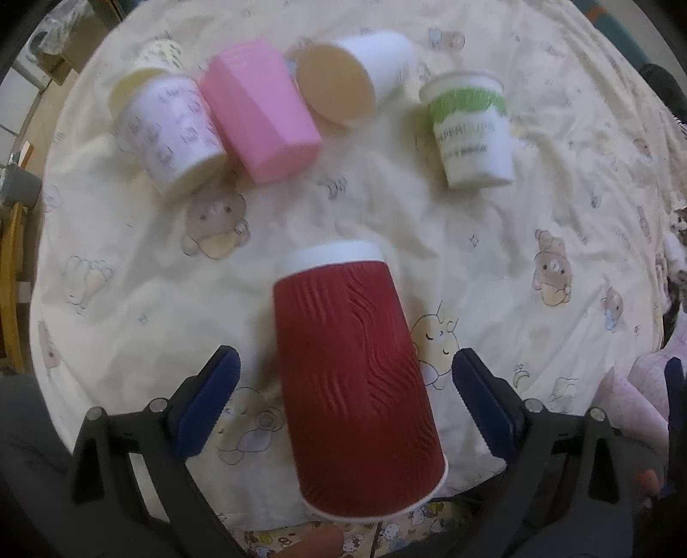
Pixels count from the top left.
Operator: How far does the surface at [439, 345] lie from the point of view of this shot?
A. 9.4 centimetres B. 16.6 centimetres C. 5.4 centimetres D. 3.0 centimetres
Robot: B.
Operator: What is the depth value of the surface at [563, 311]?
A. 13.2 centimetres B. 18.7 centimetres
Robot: B.
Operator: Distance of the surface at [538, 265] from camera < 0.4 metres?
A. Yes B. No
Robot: A.
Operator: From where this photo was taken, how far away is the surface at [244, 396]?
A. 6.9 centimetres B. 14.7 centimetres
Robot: B.
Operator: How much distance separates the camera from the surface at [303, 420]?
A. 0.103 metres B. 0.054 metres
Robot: A.
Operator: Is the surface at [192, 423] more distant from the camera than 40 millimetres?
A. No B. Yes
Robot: B.
